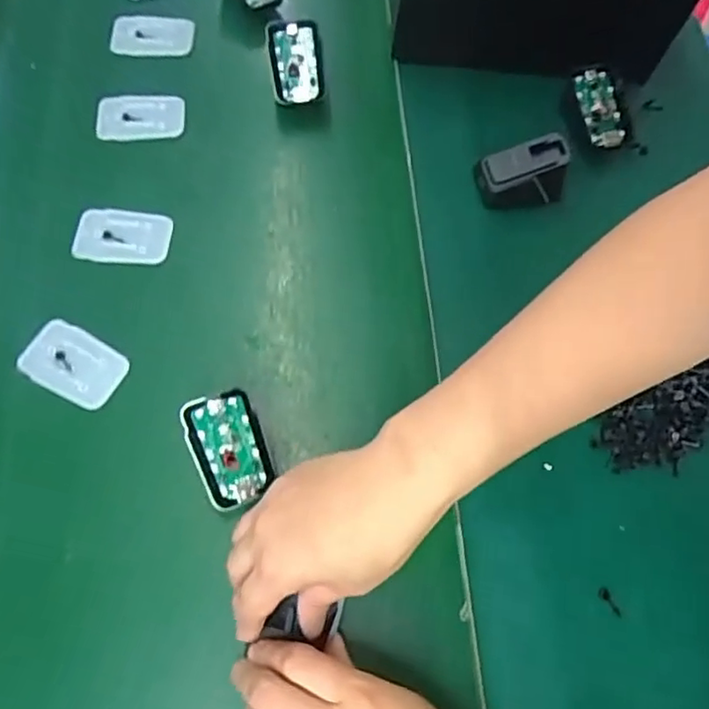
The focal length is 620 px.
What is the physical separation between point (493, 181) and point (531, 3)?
14.4 centimetres

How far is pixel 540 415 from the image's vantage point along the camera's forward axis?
0.279m

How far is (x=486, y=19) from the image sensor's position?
50.5 centimetres

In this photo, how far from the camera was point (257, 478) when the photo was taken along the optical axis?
1.284ft

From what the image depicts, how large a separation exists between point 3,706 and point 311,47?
53.0cm

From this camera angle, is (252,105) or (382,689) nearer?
(382,689)

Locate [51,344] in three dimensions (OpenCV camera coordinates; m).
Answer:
(-0.209, -0.007, 0.429)

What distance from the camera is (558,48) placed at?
0.520 metres

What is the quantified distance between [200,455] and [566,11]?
1.418 ft

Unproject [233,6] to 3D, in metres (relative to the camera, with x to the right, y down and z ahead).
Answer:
(-0.107, -0.309, 0.553)

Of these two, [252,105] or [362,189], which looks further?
[252,105]

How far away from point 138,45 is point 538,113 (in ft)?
1.130

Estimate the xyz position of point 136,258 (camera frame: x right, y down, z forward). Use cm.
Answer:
(-16.0, -7.1, 45.9)

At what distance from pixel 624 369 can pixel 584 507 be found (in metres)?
0.151

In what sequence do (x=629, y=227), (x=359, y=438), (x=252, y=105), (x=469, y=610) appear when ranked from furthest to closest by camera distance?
(x=252, y=105) → (x=359, y=438) → (x=469, y=610) → (x=629, y=227)

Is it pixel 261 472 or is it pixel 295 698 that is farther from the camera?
pixel 261 472

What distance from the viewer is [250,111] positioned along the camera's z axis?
0.619m

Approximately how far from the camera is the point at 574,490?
1.314 feet

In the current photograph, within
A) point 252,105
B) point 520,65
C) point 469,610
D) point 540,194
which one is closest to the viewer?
point 469,610

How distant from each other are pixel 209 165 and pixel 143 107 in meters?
0.153

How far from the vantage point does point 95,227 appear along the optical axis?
18.40 inches

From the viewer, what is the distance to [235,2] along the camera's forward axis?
55.0 cm

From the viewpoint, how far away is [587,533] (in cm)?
39.5
